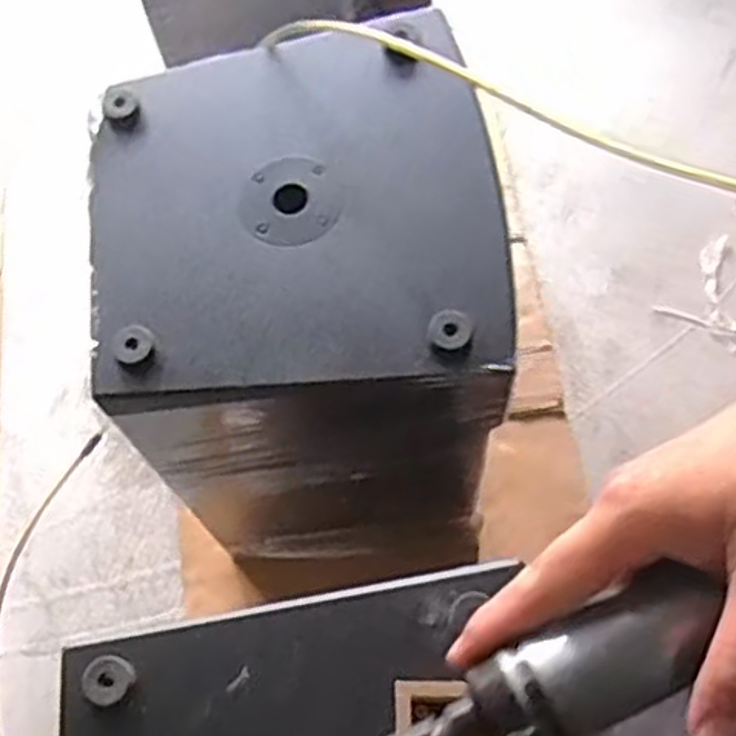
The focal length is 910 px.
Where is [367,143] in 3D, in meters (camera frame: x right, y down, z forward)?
(-0.002, -0.221, 0.918)

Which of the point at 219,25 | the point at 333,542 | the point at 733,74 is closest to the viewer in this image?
the point at 219,25

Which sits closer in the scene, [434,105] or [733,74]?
[434,105]

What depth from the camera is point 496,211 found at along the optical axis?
0.90 metres

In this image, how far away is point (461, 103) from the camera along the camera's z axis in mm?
915

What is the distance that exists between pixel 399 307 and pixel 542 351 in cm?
71.2

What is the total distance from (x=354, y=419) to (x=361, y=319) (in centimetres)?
12.6

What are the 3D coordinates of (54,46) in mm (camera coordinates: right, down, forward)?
(-577, -589, 1678)

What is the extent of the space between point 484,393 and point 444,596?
208 millimetres

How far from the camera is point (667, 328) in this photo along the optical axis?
1.52 m

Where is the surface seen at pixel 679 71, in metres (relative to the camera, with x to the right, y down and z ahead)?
(0.582, -0.554, 1.778)

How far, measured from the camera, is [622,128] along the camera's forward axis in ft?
5.81

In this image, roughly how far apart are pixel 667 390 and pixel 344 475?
654mm

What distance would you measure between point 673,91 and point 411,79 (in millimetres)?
1012

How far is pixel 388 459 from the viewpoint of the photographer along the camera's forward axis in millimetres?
1025

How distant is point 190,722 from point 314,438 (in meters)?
0.35

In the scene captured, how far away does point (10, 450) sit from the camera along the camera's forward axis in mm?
1478

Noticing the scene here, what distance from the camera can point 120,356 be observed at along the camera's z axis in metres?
0.82

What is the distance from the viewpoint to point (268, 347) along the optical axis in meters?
0.83

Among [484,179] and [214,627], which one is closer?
[214,627]

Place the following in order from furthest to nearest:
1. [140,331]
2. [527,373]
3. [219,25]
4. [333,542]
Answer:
[527,373], [333,542], [219,25], [140,331]

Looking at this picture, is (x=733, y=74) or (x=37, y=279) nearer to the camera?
(x=37, y=279)

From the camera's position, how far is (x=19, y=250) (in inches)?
62.20
